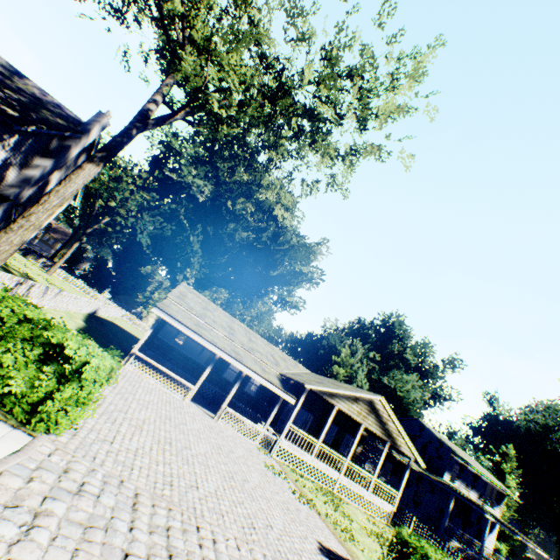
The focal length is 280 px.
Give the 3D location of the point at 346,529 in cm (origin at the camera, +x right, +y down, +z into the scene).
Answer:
(284, 1073, 1203)

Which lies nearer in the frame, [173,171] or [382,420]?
[382,420]

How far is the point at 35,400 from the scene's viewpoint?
17.6ft

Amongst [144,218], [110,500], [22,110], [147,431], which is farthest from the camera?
[144,218]

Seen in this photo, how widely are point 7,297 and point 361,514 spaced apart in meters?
20.6

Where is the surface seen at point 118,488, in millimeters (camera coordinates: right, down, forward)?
(-3097, 4003, 5371)

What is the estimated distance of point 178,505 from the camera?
6.08 m

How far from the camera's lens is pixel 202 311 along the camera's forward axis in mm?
21812

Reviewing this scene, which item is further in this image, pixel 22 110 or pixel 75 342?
pixel 22 110

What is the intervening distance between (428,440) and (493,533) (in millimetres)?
11236

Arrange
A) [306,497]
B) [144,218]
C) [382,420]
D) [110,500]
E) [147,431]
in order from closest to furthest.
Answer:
[110,500] → [147,431] → [306,497] → [382,420] → [144,218]

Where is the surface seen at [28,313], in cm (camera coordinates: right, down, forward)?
(-483, 65, 537)

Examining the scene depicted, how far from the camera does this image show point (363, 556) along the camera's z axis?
10234mm

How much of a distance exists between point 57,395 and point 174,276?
52.9 meters

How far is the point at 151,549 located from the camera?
4.40m

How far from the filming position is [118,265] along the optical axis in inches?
2162

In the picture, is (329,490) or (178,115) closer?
(178,115)

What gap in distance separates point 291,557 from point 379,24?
18537 millimetres

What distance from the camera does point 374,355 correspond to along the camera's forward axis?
54.0 m

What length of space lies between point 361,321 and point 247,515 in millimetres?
57891

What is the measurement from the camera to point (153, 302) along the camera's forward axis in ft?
147

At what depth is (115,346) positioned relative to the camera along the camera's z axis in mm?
18812

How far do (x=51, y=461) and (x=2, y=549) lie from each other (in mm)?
1961
